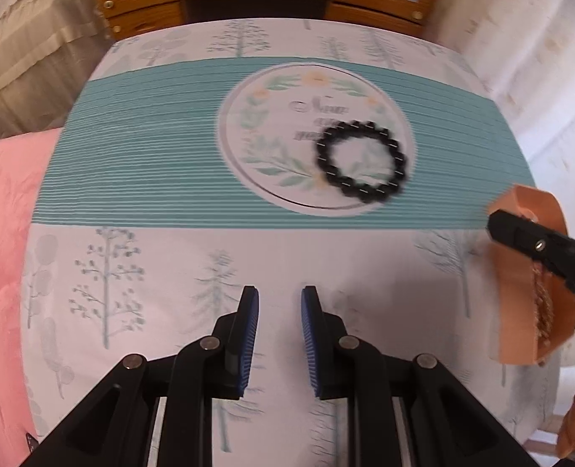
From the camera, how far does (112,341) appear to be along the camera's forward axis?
164 mm

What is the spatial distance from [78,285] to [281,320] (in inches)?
7.29

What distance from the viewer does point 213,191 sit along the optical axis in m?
0.209

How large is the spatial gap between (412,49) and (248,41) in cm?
26.6

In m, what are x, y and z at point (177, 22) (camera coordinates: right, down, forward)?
(-0.391, -0.752, 0.630)

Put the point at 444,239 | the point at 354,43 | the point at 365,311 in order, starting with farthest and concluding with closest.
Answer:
the point at 354,43, the point at 444,239, the point at 365,311

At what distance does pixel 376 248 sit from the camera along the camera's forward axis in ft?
0.659

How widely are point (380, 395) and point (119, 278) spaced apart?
0.205 meters

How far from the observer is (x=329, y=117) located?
9.48 inches

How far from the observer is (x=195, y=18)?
0.626 meters

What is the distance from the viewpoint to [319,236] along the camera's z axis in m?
0.201

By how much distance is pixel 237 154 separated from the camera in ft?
0.726

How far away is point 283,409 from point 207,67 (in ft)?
1.194

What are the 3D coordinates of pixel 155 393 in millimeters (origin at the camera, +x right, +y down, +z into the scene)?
(-42, 52, 64)

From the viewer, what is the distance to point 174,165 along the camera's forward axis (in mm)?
215

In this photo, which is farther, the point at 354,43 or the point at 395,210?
the point at 354,43

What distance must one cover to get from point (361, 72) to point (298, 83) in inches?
3.58

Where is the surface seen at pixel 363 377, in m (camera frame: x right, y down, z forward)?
(0.022, 0.042, 0.064)

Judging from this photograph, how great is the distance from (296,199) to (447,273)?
0.150 meters

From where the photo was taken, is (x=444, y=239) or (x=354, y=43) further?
(x=354, y=43)

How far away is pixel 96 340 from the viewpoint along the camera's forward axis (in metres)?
0.161

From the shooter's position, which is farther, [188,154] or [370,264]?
[188,154]

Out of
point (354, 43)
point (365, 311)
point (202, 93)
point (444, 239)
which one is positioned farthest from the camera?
point (354, 43)
